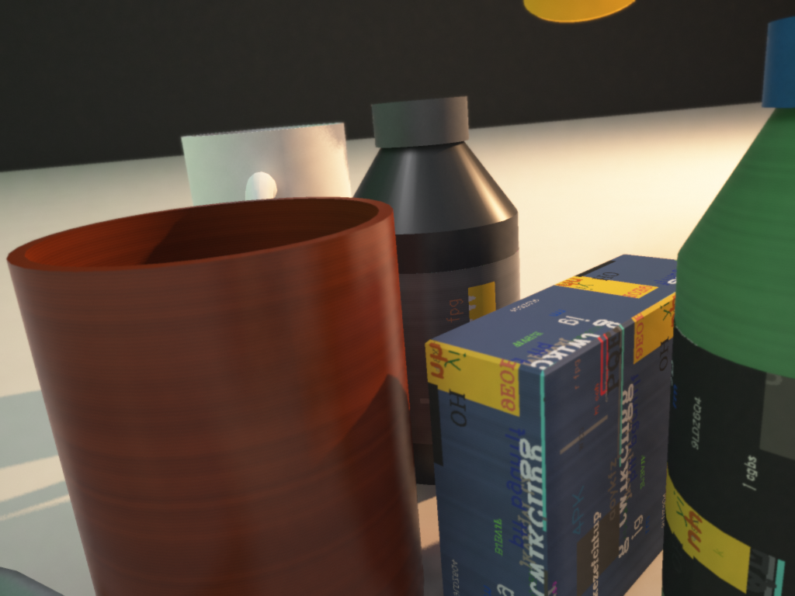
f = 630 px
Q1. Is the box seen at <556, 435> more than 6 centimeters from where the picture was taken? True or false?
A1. true

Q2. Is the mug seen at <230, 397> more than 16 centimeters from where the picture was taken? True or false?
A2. false

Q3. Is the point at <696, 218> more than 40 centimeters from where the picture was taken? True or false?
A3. true

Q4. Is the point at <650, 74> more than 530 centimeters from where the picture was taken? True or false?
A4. false

